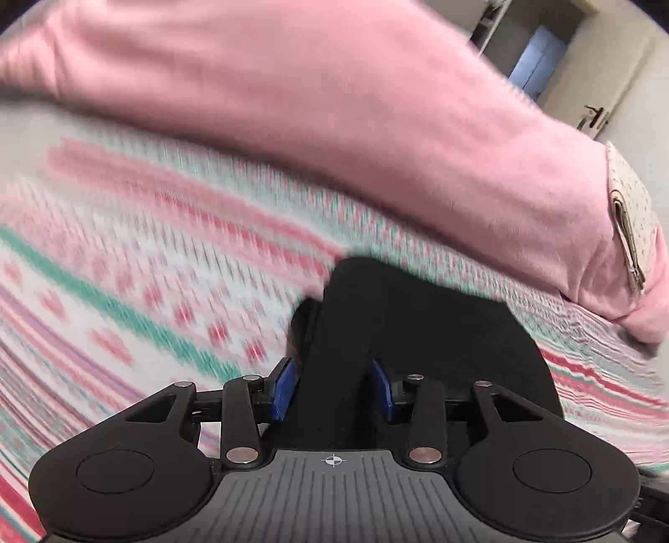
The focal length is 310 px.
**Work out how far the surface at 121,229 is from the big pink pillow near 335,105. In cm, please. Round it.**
~24 centimeters

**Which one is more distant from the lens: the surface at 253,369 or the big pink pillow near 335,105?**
the big pink pillow near 335,105

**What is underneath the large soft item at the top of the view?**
A patterned, striped cover.

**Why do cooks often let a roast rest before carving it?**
Resting helps the meat hold on to its juices when it is cut.

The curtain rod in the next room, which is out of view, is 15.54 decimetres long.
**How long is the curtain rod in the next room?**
The curtain rod is 15.54 decimetres long.

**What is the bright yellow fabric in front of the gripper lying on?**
The fabric is black; it's on a striped cover.

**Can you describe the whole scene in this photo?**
A black two-fingered gripper reaches in from the bottom edge, near a dark piece of fabric on a multicoloured striped cover. A large, soft pink item stretches across the top of the view. A pale door with a dark handle is in the background at the upper right.

